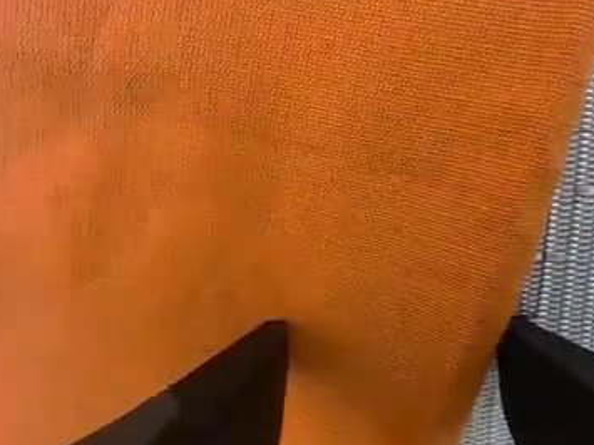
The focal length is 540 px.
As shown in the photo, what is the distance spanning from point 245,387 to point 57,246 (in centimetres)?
6.4

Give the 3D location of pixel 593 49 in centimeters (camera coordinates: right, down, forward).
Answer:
(4.9, -2.9, 8.7)

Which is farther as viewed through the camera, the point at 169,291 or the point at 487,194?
the point at 169,291

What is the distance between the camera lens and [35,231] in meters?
0.118

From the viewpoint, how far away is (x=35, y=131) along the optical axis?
113 millimetres

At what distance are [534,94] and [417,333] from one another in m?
0.047

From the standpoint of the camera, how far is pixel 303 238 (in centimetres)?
10.4

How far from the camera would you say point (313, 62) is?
9.8 cm

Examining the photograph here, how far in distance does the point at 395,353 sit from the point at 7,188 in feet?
0.282

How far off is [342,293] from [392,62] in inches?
1.69

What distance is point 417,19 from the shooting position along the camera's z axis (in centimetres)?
9.1

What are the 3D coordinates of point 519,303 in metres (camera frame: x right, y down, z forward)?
(0.044, 0.016, 0.103)

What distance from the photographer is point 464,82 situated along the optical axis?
0.299 feet

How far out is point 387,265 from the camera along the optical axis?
0.099 meters

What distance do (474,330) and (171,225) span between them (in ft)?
0.206

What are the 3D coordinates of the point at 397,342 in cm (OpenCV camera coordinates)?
(1.9, 2.3, 10.2)

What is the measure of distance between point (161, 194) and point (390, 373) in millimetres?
57

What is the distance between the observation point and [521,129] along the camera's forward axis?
91 mm

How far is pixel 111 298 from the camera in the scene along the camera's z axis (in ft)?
0.387
